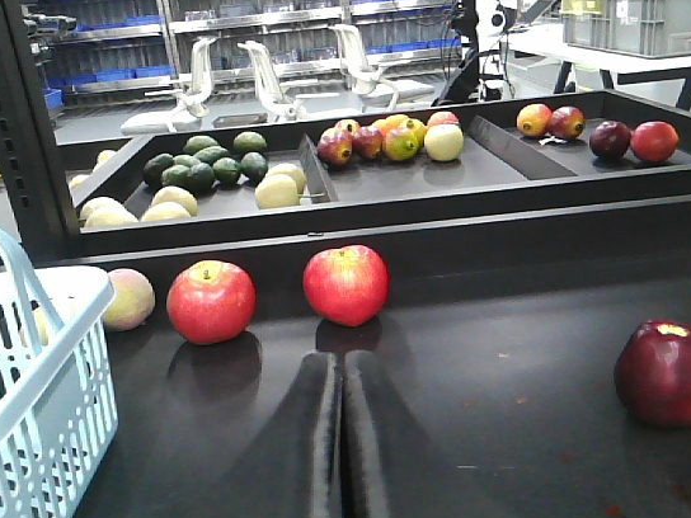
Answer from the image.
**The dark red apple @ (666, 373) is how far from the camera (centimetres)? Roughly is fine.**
About 49 centimeters

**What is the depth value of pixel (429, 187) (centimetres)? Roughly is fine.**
About 120 centimeters

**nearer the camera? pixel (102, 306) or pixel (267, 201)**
Pixel (102, 306)

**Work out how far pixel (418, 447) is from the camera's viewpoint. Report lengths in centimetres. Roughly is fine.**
About 8 centimeters

